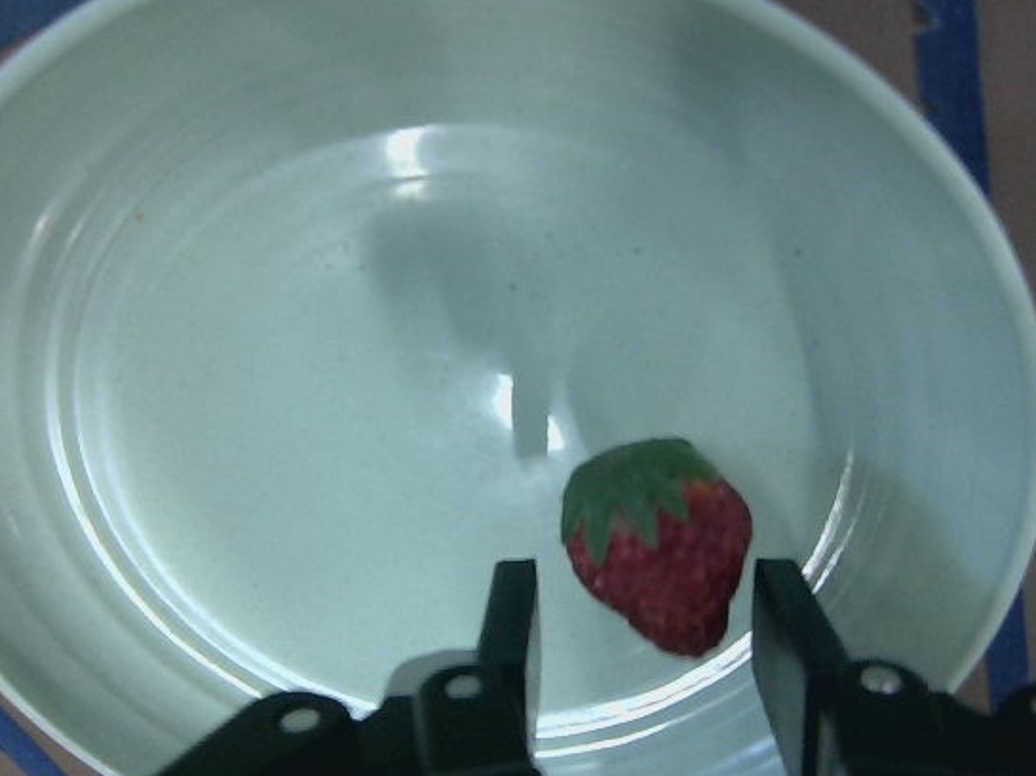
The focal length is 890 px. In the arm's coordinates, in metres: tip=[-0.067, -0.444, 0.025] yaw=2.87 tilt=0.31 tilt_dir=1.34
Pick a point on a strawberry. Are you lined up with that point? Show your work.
Strawberry: pixel (656, 533)
Spot straight below the gripper: (649, 613)
Offset right in the picture ≈ 0.001 m
Offset up in the picture ≈ 0.018 m
Picture right, in the arm's axes = (cos(yaw), sin(yaw)) = (cos(2.87), sin(2.87)) = (-0.963, 0.268)
Picture up, in the arm's axes = (-sin(yaw), cos(yaw)) = (-0.268, -0.963)
Move = offset right × picture right + offset up × picture up = 0.001 × (-0.963, 0.268) + 0.018 × (-0.268, -0.963) = (-0.006, -0.017) m
Target = tip + move = (-0.067, -0.444) + (-0.006, -0.017) = (-0.073, -0.461) m
Distance to move = √((-0.006)² + (-0.017)²) = 0.018 m
Lined up (within 0.02 m)? 0.018 < 0.02, so yes
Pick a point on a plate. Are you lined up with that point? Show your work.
Plate: pixel (352, 238)
Spot straight below the gripper: (649, 613)
Offset right in the picture ≈ -0.049 m
Offset up in the picture ≈ 0.063 m
Picture right, in the arm's axes = (cos(yaw), sin(yaw)) = (cos(2.87), sin(2.87)) = (-0.963, 0.268)
Picture up, in the arm's axes = (-sin(yaw), cos(yaw)) = (-0.268, -0.963)
Move = offset right × picture right + offset up × picture up = -0.049 × (-0.963, 0.268) + 0.063 × (-0.268, -0.963) = (0.030, -0.074) m
Target = tip + move = (-0.067, -0.444) + (0.030, -0.074) = (-0.037, -0.518) m
Distance to move = √(0.030² + (-0.074)²) = 0.080 m
Lined up (within 0.02 m)? 0.080 ≥ 0.02, so no
